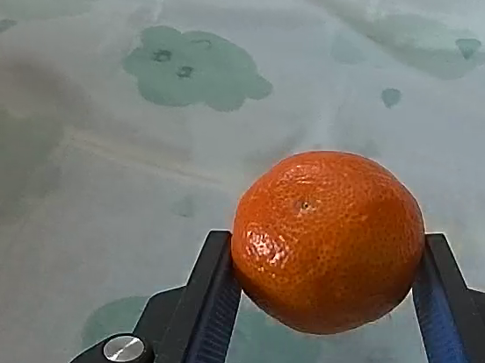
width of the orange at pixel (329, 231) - 0.037m
